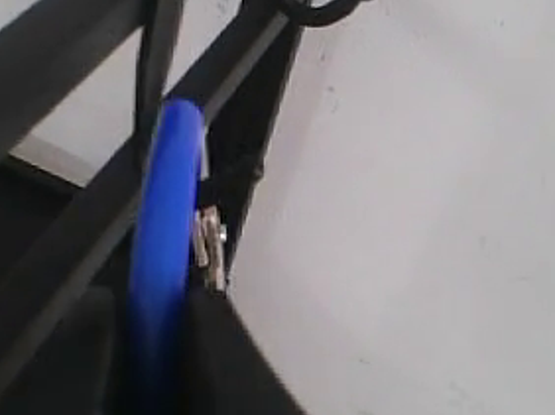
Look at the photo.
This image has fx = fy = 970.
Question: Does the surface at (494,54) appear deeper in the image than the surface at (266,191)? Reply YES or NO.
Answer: NO.

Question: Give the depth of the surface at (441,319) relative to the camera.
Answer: 39.9 cm.

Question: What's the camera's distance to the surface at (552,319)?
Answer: 37.9 cm.

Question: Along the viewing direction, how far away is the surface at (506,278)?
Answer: 37.6 cm.

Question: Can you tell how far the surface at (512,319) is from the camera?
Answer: 38.6 cm.

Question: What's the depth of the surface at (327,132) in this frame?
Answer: 36.9 cm.

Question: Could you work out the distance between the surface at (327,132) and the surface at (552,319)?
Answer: 10.6 cm.

